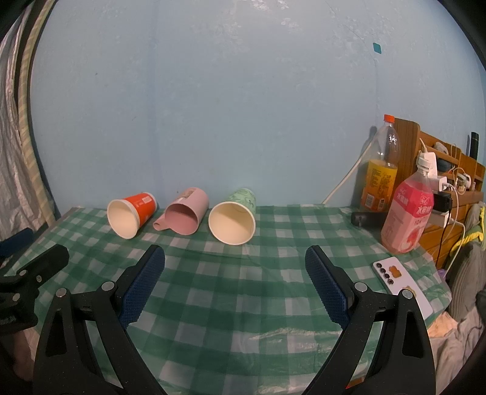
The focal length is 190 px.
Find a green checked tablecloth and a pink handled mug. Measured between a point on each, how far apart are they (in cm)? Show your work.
Green checked tablecloth: at (243, 291), depth ≈ 25.2 cm
Pink handled mug: at (185, 214), depth ≈ 42.1 cm
Gap in the image plane ≈ 16.1 cm
Depth gap = 42.1 − 25.2 = 16.9 cm
Straight-line distance = √(gap in the image plane² + depth gap²) = √(16.1² + 16.9²) = 23.3 cm
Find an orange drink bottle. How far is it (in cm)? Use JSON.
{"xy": [379, 170], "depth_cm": 35.1}
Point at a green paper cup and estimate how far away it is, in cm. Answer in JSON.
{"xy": [235, 217], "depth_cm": 36.2}
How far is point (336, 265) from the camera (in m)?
0.285
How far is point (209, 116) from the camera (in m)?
0.379
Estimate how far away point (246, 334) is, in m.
0.187
